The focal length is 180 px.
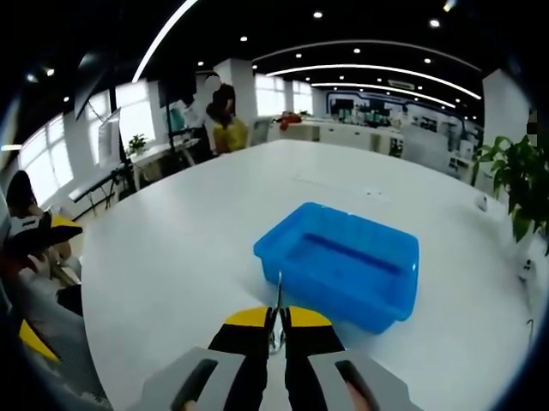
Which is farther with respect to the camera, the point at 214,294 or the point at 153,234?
the point at 153,234

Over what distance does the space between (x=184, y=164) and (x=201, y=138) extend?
17.16 inches

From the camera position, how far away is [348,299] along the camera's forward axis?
0.134 meters

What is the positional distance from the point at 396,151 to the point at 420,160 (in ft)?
10.063

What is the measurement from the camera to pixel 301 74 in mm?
4376

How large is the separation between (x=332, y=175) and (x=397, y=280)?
1.209 feet

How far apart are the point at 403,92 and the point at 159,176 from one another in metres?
6.176

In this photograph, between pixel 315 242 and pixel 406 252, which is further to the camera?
pixel 315 242

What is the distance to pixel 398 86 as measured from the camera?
311.8 centimetres

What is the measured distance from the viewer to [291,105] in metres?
4.799

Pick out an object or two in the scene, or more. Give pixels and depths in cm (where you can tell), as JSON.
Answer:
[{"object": "thin tweezers", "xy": [279, 295]}, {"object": "container", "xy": [343, 258], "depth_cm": 22.6}]

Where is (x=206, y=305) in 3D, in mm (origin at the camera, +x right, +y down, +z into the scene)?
(-80, 98, 178)

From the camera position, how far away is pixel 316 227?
0.847 feet

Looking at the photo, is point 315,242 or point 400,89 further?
point 400,89

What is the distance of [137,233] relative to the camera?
0.300 m

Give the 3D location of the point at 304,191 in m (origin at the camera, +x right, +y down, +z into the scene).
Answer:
(0.065, -0.063, 0.412)

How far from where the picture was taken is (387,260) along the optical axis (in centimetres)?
20.5

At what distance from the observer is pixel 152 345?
12.4 centimetres
